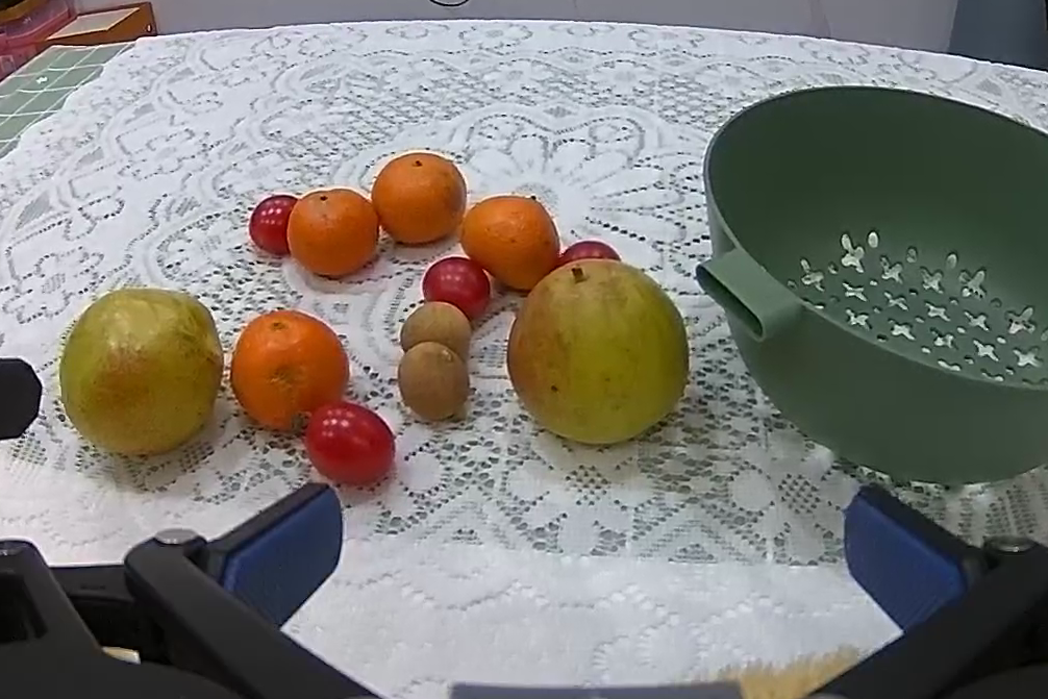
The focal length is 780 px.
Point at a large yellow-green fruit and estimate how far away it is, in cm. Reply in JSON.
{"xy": [598, 342], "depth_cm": 24.8}
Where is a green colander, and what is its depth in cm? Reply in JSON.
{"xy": [946, 290], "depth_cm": 35.8}
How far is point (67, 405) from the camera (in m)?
0.250
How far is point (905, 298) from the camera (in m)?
0.354
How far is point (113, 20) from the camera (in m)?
1.715
